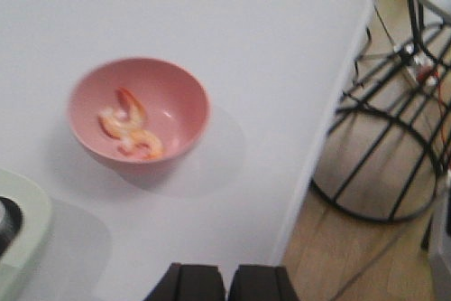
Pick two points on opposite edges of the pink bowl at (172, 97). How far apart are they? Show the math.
Real size ~ 13.1 cm
Edges: (68, 110), (208, 110)
Apparent size = 208 - 68 = 140 px
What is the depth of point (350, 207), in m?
1.44
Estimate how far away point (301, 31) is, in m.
0.60
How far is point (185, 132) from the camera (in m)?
0.46
